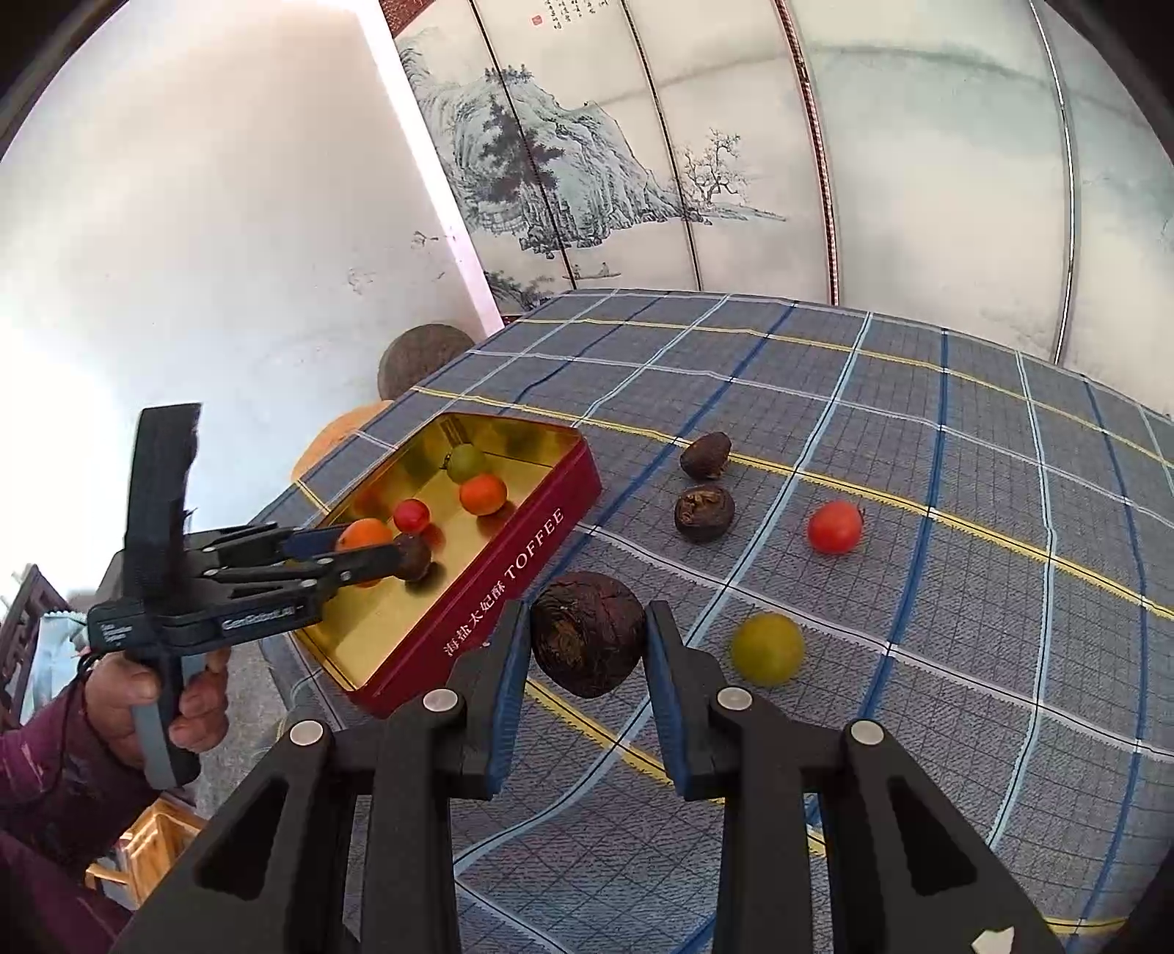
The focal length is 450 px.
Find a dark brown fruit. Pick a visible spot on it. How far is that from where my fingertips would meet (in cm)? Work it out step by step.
Where the fingertips would meet: at (588, 627), depth ≈ 12.9 cm
Dark brown fruit: at (588, 634), depth ≈ 11.0 cm
Forward = object depth − fingertip depth = 11.0 − 12.9 = -1.9 cm
Right of the fingertips ≈ 0.0 cm
Down from the fingertips ≈ -0.4 cm
Straight-line distance = √(forward² + right² + down²) = √((-1.9)² + 0.0² + (-0.4)²) = 1.9 cm
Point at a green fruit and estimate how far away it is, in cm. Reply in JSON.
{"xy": [768, 643], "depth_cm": 18.9}
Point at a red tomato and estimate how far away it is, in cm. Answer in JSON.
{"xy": [837, 525], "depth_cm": 22.9}
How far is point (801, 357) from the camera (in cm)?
41.1
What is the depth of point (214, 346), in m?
1.126
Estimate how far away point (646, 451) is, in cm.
36.2
